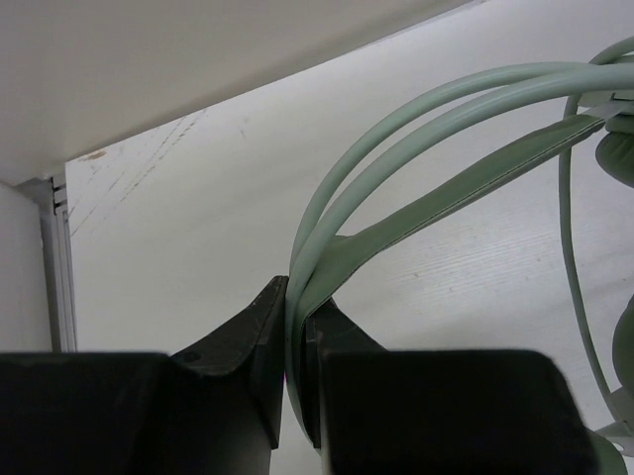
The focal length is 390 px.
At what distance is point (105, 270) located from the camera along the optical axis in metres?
0.54

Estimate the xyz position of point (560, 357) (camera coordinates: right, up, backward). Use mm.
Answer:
(252, -120, -402)

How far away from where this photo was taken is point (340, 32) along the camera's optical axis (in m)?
0.54

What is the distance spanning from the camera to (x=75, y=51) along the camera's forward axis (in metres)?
0.45

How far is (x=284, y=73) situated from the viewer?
0.57 meters

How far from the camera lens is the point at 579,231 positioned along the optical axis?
431 mm

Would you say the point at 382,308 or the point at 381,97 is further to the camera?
the point at 381,97

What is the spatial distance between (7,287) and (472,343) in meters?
0.64

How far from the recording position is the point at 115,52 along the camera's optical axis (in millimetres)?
468

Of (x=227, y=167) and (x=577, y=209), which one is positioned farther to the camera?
(x=227, y=167)

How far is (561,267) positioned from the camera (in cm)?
42.4

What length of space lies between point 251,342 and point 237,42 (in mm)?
520

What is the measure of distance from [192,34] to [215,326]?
0.36 m

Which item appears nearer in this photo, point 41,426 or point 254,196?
point 41,426

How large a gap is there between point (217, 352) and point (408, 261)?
404 millimetres

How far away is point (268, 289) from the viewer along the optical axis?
125 millimetres

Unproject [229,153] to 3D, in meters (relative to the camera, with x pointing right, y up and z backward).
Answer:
(-0.129, 0.127, -0.551)
